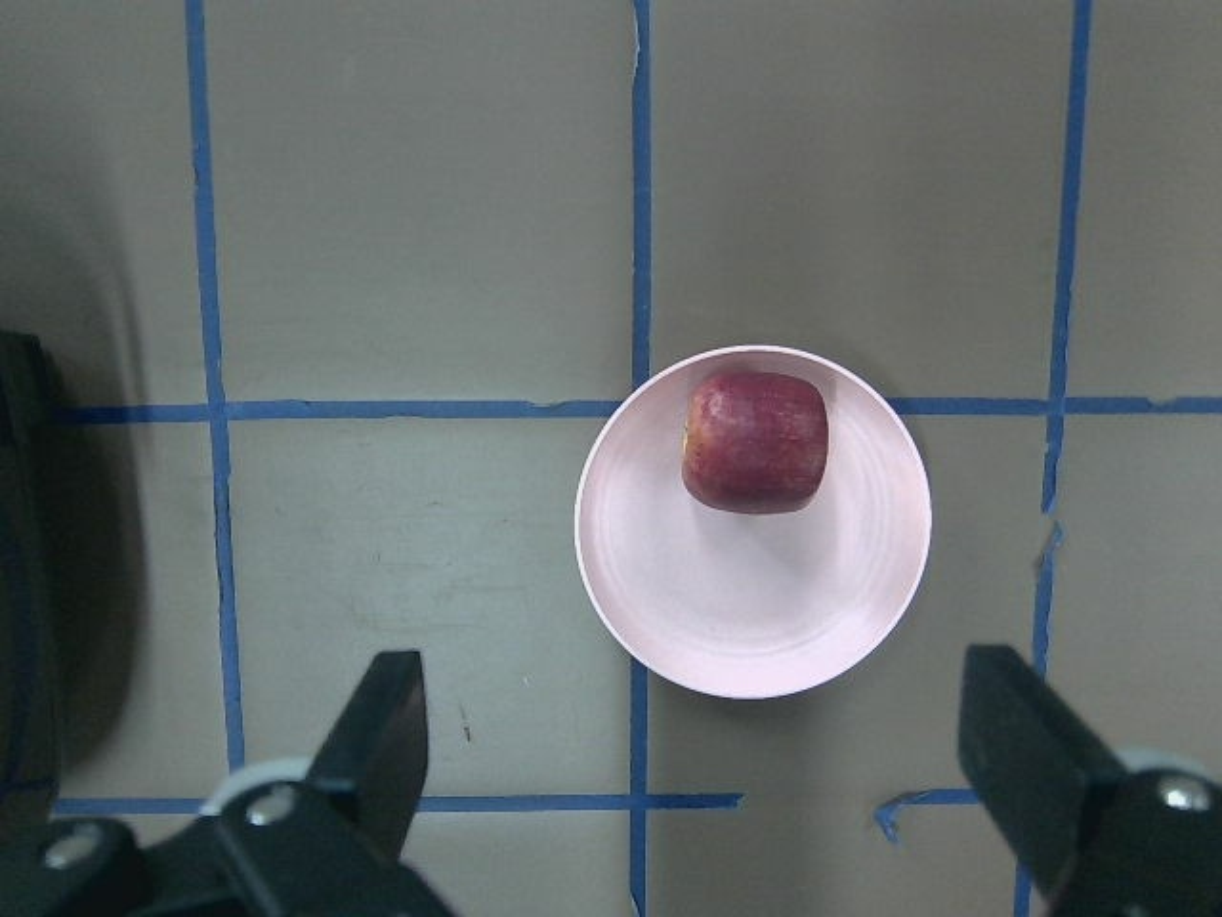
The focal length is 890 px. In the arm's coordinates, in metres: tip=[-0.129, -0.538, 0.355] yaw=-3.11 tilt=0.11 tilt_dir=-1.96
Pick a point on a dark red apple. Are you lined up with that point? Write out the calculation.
Dark red apple: pixel (758, 442)
Going straight down, the gripper lands at: (634, 461)
Gap right in the picture ≈ 0.059 m
Gap up in the picture ≈ 0.015 m
Picture right, in the arm's axes = (cos(yaw), sin(yaw)) = (cos(-3.11), sin(-3.11)) = (-1.000, -0.032)
Picture up, in the arm's axes = (-sin(yaw), cos(yaw)) = (0.032, -1.000)
Move = gap right * picture right + gap up * picture up = 0.059 * (-1.000, -0.032) + 0.015 * (0.032, -1.000) = (-0.059, -0.017) m
Target = tip + move = (-0.129, -0.538) + (-0.059, -0.017) = (-0.188, -0.555) m
Distance to move = sqrt((-0.059)^2 + (-0.017)^2) = 0.061 m
Lined up (within 0.02 m)? 0.061 >= 0.02, so no
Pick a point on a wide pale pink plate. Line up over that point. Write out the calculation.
Wide pale pink plate: pixel (747, 612)
Going straight down, the gripper lands at: (634, 461)
Gap right in the picture ≈ 0.065 m
Gap up in the picture ≈ -0.091 m
Picture right, in the arm's axes = (cos(yaw), sin(yaw)) = (cos(-3.11), sin(-3.11)) = (-1.000, -0.032)
Picture up, in the arm's axes = (-sin(yaw), cos(yaw)) = (0.032, -1.000)
Move = gap right * picture right + gap up * picture up = 0.065 * (-1.000, -0.032) + (-0.091) * (0.032, -1.000) = (-0.068, 0.089) m
Target = tip + move = (-0.129, -0.538) + (-0.068, 0.089) = (-0.197, -0.449) m
Distance to move = sqrt((-0.068)^2 + 0.089^2) = 0.112 m
Lined up before moving (within 0.02 m)? 0.112 >= 0.02, so no
